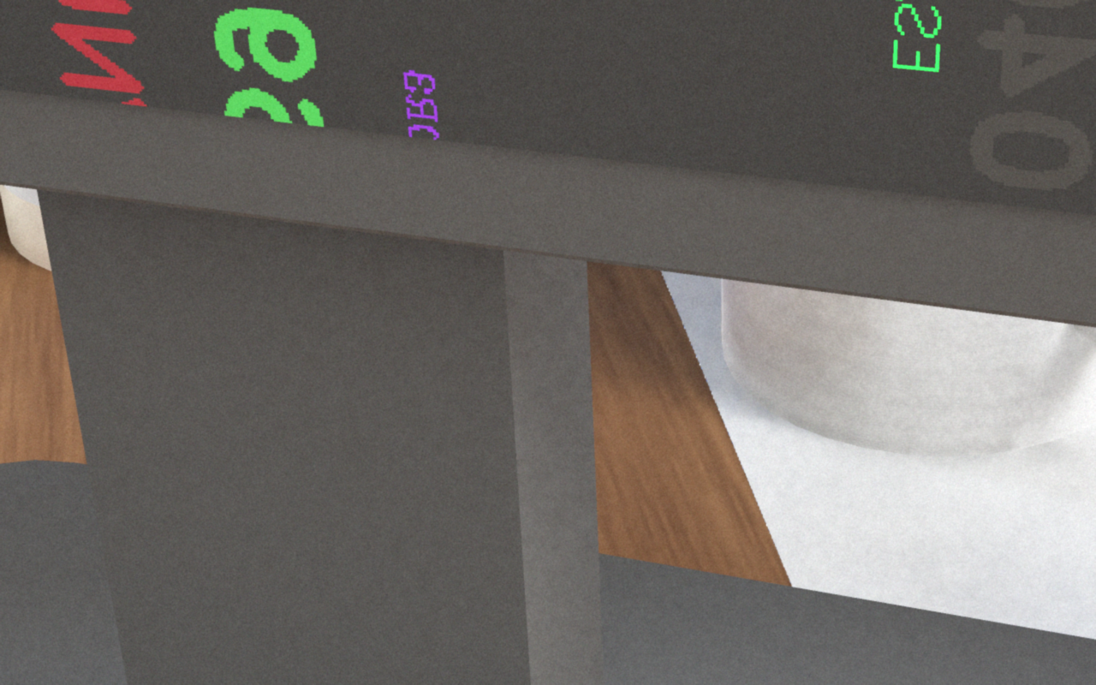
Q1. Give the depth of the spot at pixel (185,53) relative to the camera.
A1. 0.215 m

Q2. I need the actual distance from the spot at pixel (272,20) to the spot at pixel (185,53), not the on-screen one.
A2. 0.011 m

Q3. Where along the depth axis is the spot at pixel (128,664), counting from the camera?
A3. 0.277 m

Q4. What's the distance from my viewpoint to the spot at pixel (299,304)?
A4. 0.239 m

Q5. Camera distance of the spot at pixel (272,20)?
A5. 0.210 m

